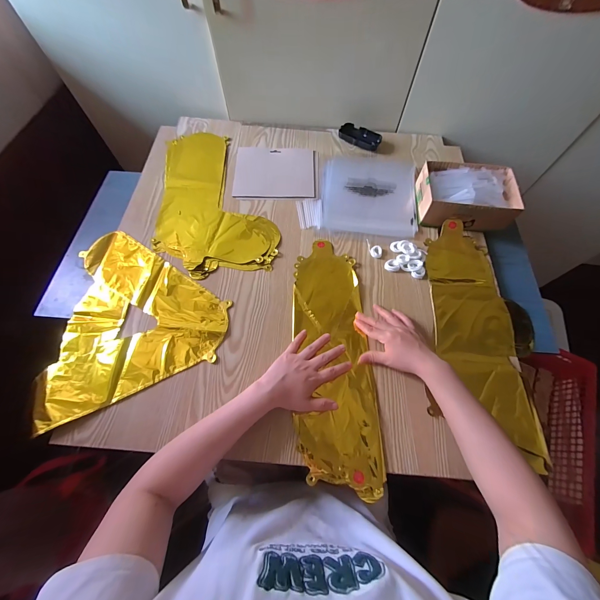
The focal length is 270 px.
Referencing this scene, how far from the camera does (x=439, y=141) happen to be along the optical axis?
0.74 meters

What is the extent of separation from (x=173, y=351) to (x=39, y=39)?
926mm

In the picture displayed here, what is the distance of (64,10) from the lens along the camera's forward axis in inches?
27.87

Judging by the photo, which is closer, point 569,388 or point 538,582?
point 538,582

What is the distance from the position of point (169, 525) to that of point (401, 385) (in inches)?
15.03

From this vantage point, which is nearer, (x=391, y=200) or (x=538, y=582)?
(x=538, y=582)

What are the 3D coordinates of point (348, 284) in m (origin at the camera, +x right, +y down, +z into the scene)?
(0.097, -0.030, 0.544)

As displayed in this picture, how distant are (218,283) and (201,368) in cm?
16.9

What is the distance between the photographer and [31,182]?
0.76 m

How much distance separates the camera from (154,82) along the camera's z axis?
92.7cm

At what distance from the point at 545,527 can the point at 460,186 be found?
558 millimetres

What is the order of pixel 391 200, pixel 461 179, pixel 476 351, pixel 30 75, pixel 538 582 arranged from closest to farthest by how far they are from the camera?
pixel 538 582
pixel 476 351
pixel 461 179
pixel 391 200
pixel 30 75

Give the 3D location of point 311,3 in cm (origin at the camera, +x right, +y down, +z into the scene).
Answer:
(2.4, -59.8, 55.3)

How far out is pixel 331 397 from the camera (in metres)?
0.46

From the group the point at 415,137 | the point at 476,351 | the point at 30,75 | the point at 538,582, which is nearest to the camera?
the point at 538,582

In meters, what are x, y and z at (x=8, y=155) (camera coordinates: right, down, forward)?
(-0.774, -0.384, 0.729)

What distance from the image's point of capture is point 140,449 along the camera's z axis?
42.7 centimetres

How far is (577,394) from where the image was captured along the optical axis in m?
0.78

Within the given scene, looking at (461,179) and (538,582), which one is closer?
(538,582)

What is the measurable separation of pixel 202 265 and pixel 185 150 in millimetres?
357

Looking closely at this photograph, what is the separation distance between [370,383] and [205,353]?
29.1 centimetres

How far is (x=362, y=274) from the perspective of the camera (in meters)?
0.56

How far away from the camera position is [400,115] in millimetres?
729
